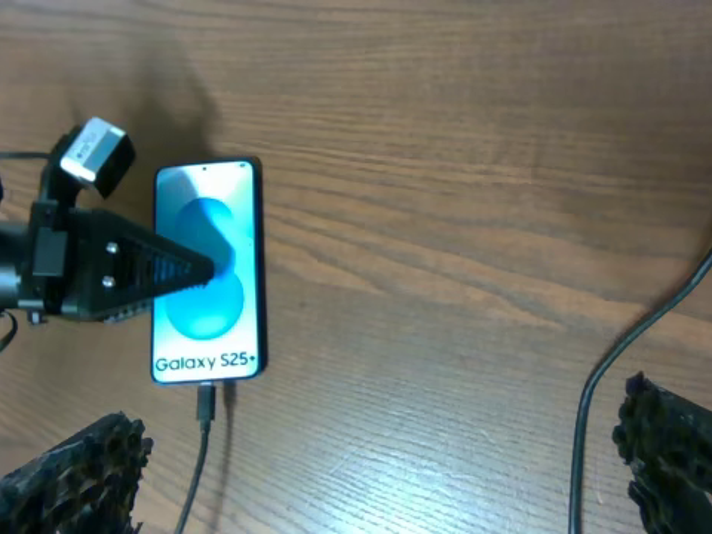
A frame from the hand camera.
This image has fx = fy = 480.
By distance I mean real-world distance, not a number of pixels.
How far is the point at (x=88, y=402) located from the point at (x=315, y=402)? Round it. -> Around 20 cm.
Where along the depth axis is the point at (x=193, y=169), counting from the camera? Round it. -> Close to 37 cm.
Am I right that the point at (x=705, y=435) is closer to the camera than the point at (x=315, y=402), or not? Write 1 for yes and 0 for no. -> 1
